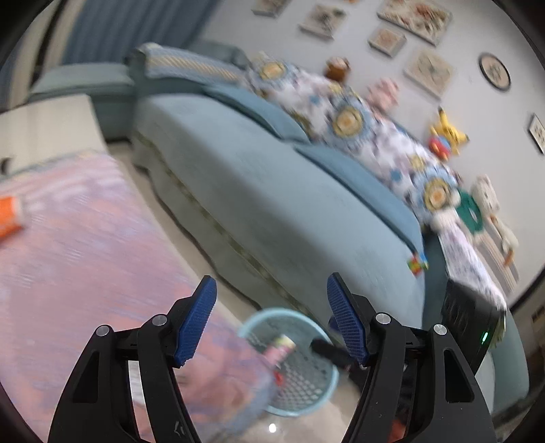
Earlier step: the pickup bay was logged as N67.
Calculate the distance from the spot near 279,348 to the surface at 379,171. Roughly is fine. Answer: 818 millimetres
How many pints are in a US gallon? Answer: There are eight pints in a US gallon.
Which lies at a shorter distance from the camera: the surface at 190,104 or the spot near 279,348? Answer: the spot near 279,348
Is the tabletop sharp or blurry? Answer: Blurry
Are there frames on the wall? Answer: Yes, several frames hang on the wall.
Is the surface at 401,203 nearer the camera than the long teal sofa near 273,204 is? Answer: nope
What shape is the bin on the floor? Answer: The bin is round.
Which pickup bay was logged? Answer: Bay N67
